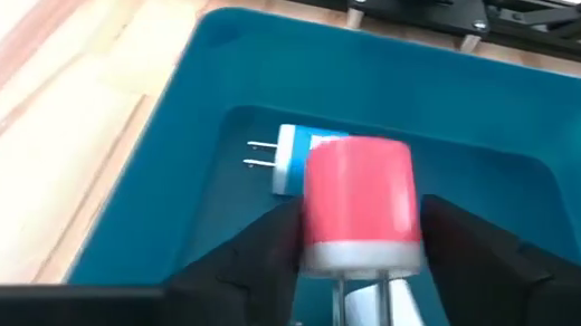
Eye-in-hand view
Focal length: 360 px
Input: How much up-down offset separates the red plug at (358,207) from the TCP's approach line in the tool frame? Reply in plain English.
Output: Shift 0.011 m up to line up.
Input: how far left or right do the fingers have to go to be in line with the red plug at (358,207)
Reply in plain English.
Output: Roughly 0.004 m left for the red plug at (358,207).
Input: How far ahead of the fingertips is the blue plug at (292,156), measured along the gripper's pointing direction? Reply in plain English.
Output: Approx. 0.083 m.
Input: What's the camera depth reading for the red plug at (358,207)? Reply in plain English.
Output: 0.090 m or so.
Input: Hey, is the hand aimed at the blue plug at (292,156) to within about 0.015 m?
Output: No.
